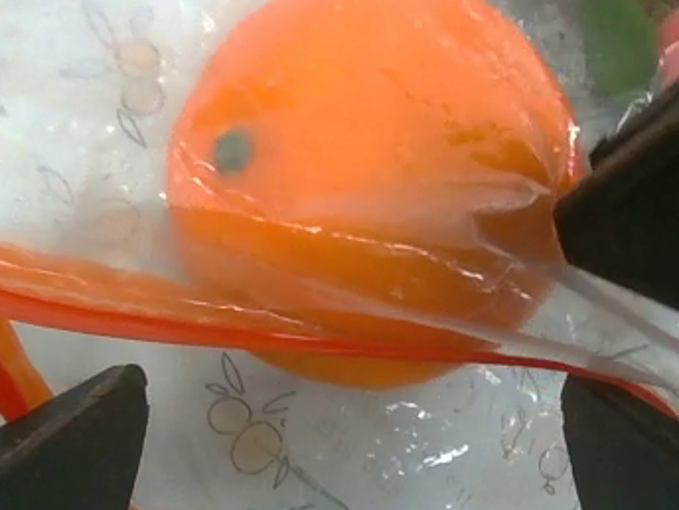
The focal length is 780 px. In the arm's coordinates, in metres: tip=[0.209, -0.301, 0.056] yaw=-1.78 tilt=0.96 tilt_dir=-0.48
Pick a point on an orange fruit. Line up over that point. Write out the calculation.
Orange fruit: at (372, 145)
Where the gripper would land: (299, 376)
Offset right in the image ≈ -0.003 m
Offset up in the image ≈ 0.043 m
Image right, in the arm's axes = (cos(yaw), sin(yaw)) = (cos(-1.78), sin(-1.78)) = (-0.208, -0.978)
Image up, in the arm's axes = (-sin(yaw), cos(yaw)) = (0.978, -0.208)
Move = offset right × image right + offset up × image up = -0.003 × (-0.208, -0.978) + 0.043 × (0.978, -0.208) = (0.043, -0.006) m
Goal = tip + move = (0.209, -0.301) + (0.043, -0.006) = (0.252, -0.307) m
Distance to move = √(0.043² + (-0.006)²) = 0.043 m
Already lined up (within 0.02 m)? 0.043 ≥ 0.02, so no
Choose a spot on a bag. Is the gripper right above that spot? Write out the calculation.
Bag: at (285, 121)
Where the gripper would land: (299, 376)
Offset right in the image ≈ -0.016 m
Offset up in the image ≈ 0.049 m
Image right, in the arm's axes = (cos(yaw), sin(yaw)) = (cos(-1.78), sin(-1.78)) = (-0.208, -0.978)
Image up, in the arm's axes = (-sin(yaw), cos(yaw)) = (0.978, -0.208)
Move = offset right × image right + offset up × image up = -0.016 × (-0.208, -0.978) + 0.049 × (0.978, -0.208) = (0.051, 0.005) m
Goal = tip + move = (0.209, -0.301) + (0.051, 0.005) = (0.260, -0.296) m
Distance to move = √(0.051² + 0.005²) = 0.051 m
Lined up (within 0.02 m)? 0.051 ≥ 0.02, so no
